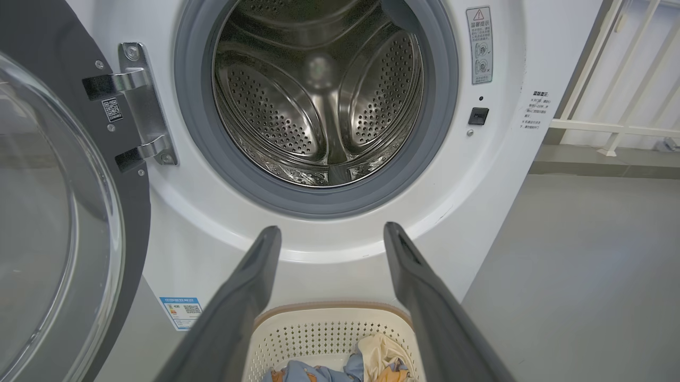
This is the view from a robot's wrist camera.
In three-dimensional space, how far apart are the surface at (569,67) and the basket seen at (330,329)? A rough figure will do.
Approximately 500 millimeters
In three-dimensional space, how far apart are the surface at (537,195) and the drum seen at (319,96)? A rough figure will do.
Approximately 976 millimeters
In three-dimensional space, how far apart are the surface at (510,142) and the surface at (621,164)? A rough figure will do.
Approximately 1380 millimeters
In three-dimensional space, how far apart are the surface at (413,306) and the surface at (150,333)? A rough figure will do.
Approximately 625 millimeters
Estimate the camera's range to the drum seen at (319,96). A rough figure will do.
Approximately 603 millimeters
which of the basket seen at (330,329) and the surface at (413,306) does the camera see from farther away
The basket seen at (330,329)
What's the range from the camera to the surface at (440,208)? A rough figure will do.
Approximately 384 millimeters
